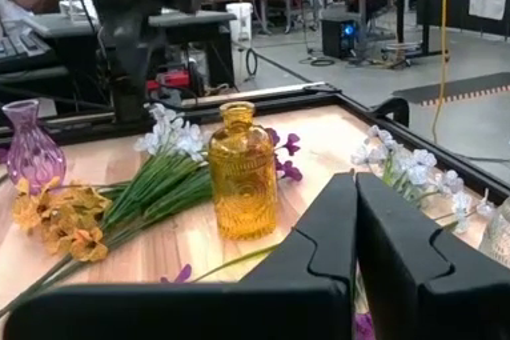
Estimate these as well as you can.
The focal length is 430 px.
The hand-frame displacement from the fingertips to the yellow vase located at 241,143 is 7.8 cm left, 10.8 cm down and 27.7 cm forward.
